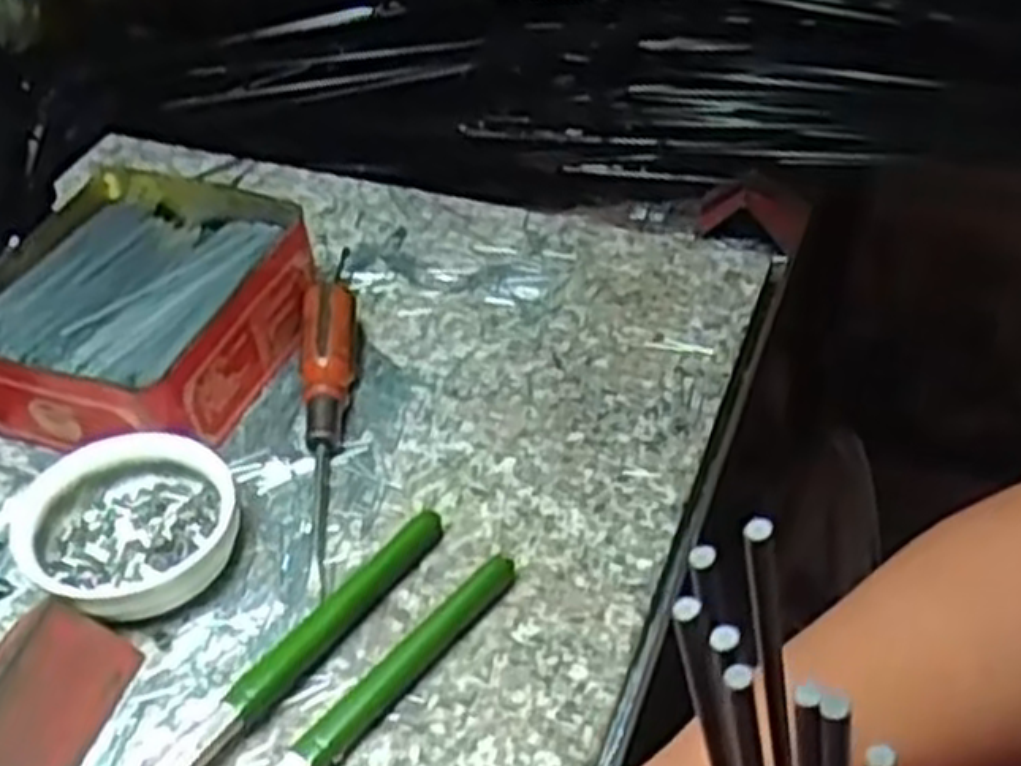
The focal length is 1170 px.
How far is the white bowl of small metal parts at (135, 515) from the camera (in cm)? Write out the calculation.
Edge pixels: (3, 515), (241, 515)
Actual size across the view ~ 8.4 cm
Apparent size = 241 - 3 = 238 px
Distance from the camera = focal length * actual size / apparent size = 1170 * 8.4 / 238 = 41.3 cm
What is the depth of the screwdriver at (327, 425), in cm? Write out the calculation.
Edge pixels: (324, 275), (324, 597)
Actual size across the view ~ 12.5 cm
Apparent size = 597 - 275 = 322 px
Distance from the camera = focal length * actual size / apparent size = 1170 * 12.5 / 322 = 45.4 cm
